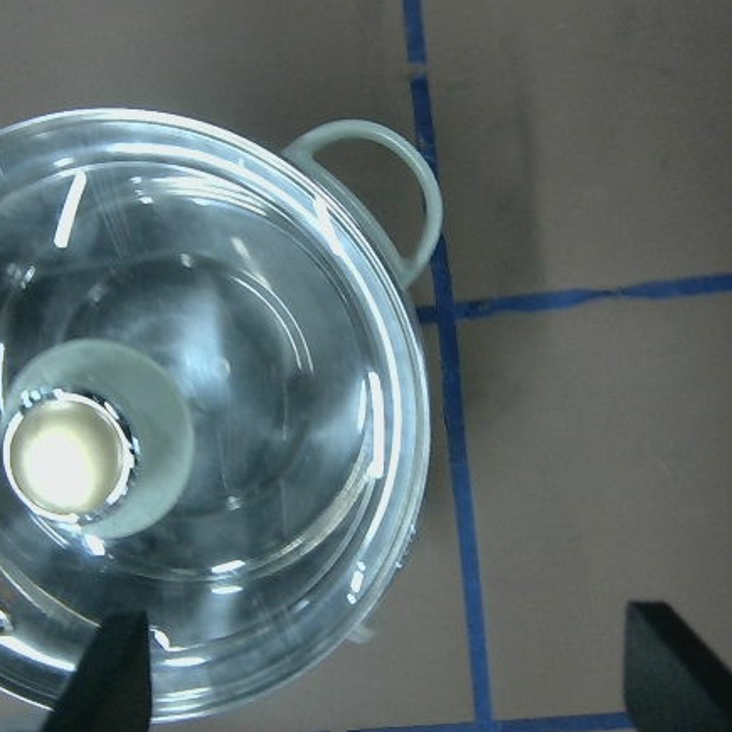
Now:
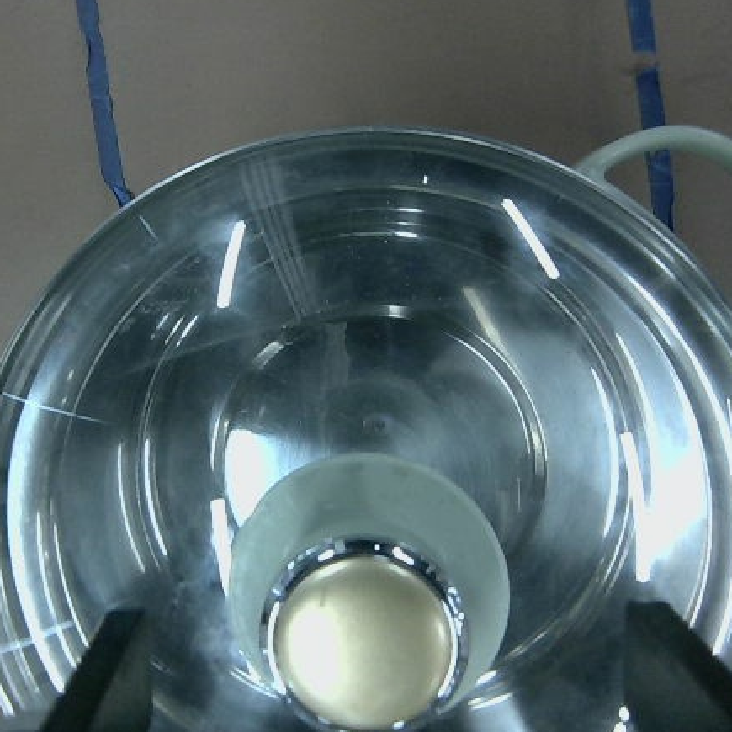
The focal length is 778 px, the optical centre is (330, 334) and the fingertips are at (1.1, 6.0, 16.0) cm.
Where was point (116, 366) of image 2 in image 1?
out of view
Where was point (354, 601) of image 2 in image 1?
[64, 429]
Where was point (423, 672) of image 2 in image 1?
[106, 481]
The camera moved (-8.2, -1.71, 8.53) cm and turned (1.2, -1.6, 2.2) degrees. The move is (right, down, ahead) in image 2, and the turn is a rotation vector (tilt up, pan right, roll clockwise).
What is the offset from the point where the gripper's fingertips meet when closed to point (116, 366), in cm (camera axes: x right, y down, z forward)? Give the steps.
Same point in image 1: out of view, so can't triangulate
Depth by eye ≈ 25.3 cm
Right of the camera = (x - centre x) · depth / focal length = (116 - 330) · 25.3 / 778 = -7.0 cm
Down from the camera = (y - centre y) · depth / focal length = (366 - 334) · 25.3 / 778 = 1.0 cm
Offset = (right, down, depth) - fingertips = (-7.0, 1.0, 25.3) - (1.1, 6.0, 16.0) = (-8.1, -5.0, 9.3) cm
Would the fingertips close on that exact spot? no
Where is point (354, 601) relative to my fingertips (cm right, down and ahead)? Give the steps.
Same point in image 1: (64, 429)
Lens distortion: small
With the camera's turn undone = (64, 429) rotated by (-1.2, 1.6, -2.2) degrees = (91, 454)
Shift in x = 91 - 354 = -263 px
Pixels from centre = 91 - 330 = -239 px
Depth = (focal length · move right - pixels from centre · move ahead) / shift = (778 · (-8.2) - (-239) · 8.53) / (-263) = (-6379.6 - (-2038.67)) / (-263) = -4340.93 / (-263) = 16.5 cm
Right of the camera = (x - centre x) · depth / focal length = (354 - 330) · 16.5 / 778 = 0.5 cm
Down from the camera = (y - centre y) · depth / focal length = (601 - 334) · 16.5 / 778 = 5.7 cm
Offset = (right, down, depth) - fingertips = (0.5, 5.7, 16.5) - (1.1, 6.0, 16.0) = (-0.6, -0.3, 0.5) cm
Would the fingertips close on that exact spot? maybe
